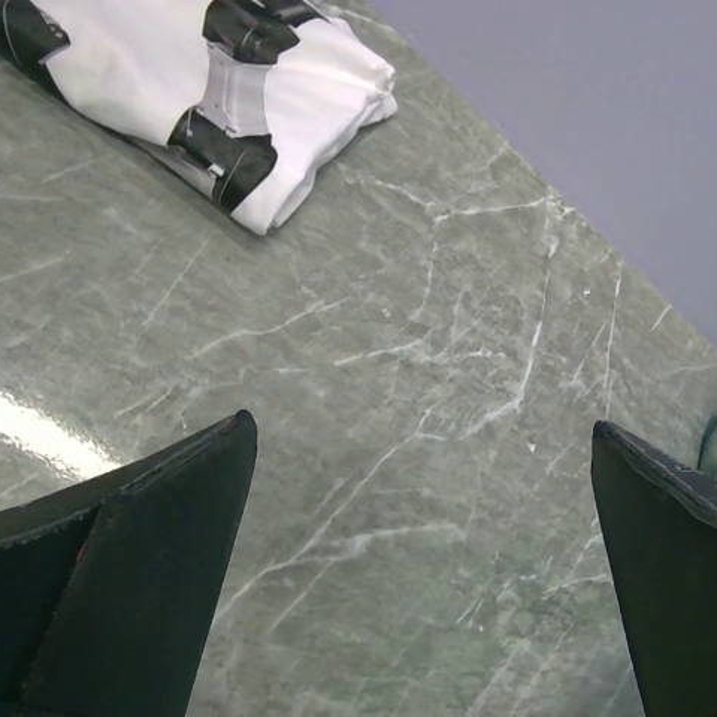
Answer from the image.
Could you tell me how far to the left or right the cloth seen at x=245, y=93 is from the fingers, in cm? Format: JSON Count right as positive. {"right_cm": -13.9}
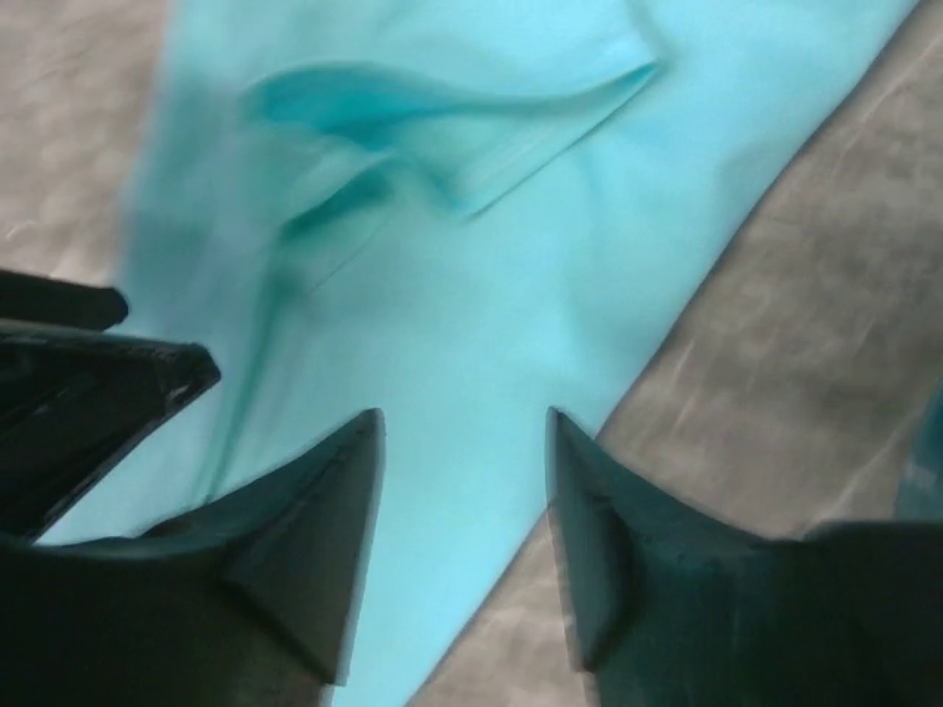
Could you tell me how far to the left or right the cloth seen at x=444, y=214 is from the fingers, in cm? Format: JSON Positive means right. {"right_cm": -1.1}
